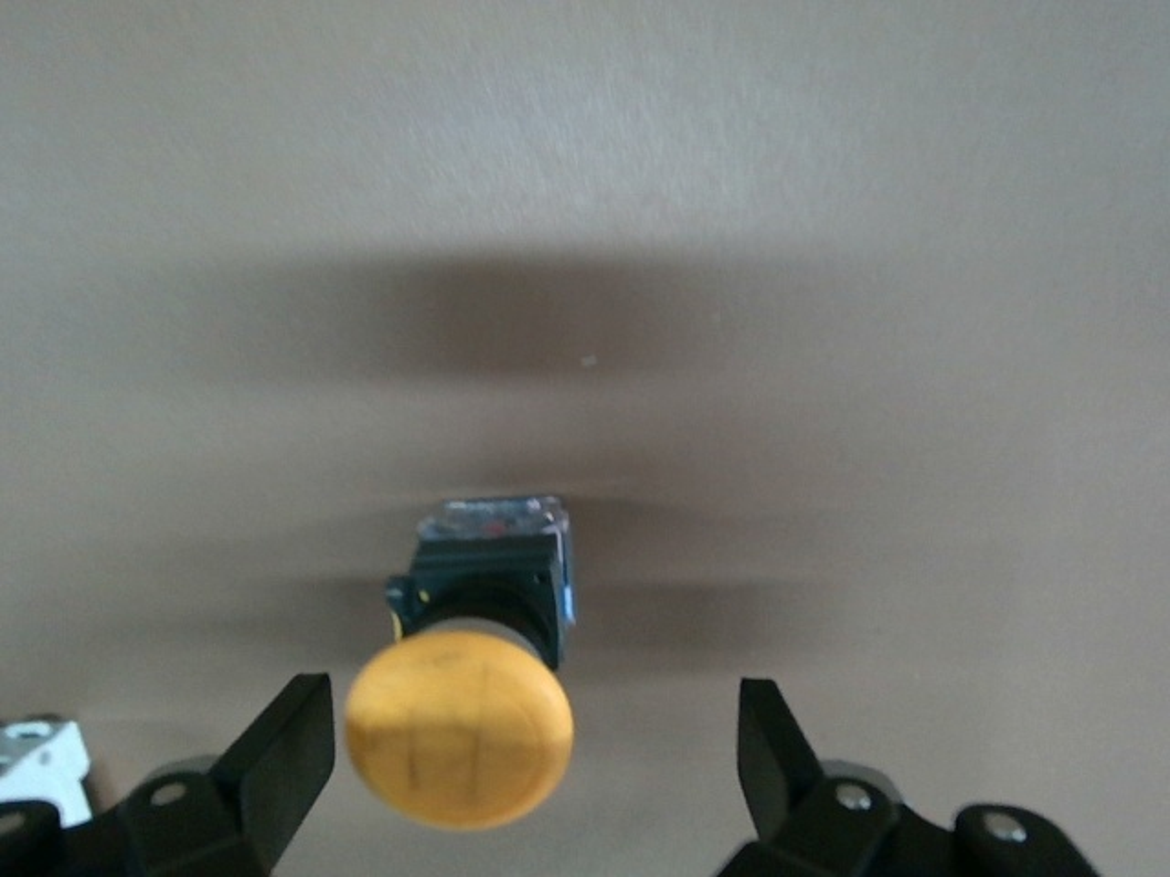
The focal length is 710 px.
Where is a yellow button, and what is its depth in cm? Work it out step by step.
Position in the image: (457, 717)
Edge pixels: (346, 729), (573, 729)
Apparent size = 573 − 346 = 227 px
Physical size ≈ 3.8 cm
Distance = focal length × physical size / apparent size = 710 × 3.8 / 227 = 11.9 cm
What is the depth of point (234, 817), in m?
0.111
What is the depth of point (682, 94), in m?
0.163
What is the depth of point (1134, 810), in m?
0.221
